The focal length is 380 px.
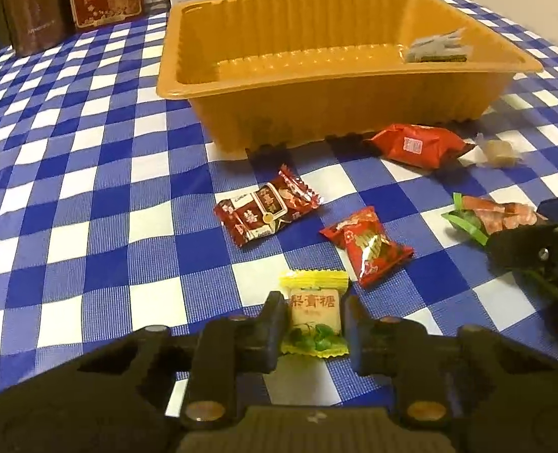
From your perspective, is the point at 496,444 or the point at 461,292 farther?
the point at 461,292

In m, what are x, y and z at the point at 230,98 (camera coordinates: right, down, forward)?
(-0.028, -0.071, 0.203)

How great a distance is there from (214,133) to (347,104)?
8.6cm

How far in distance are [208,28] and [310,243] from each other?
257 mm

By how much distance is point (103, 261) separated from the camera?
7.61 inches

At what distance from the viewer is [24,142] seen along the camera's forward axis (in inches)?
10.89

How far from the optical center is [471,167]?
0.760 ft

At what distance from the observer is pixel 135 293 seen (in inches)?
7.07

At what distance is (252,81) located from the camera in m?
0.190

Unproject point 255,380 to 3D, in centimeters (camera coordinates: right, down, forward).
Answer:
(-1.1, 6.5, 14.9)

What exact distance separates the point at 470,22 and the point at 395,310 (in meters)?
0.271

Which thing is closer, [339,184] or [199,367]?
[199,367]

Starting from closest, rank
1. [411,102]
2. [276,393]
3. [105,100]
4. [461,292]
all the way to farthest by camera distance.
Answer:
[276,393] < [461,292] < [411,102] < [105,100]

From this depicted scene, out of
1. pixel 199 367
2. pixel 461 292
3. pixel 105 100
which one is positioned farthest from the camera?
pixel 105 100

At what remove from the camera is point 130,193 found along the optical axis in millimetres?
229

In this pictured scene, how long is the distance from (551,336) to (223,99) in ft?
0.710

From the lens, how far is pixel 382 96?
22.7 centimetres

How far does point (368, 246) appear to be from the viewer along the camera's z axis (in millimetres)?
176

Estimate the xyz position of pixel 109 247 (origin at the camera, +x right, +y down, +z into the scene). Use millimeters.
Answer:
(-97, 13, 200)

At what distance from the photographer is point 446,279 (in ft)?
0.577

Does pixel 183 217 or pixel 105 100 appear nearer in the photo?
pixel 183 217

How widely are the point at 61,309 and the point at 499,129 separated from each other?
1.087 feet

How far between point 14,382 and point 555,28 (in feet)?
2.355
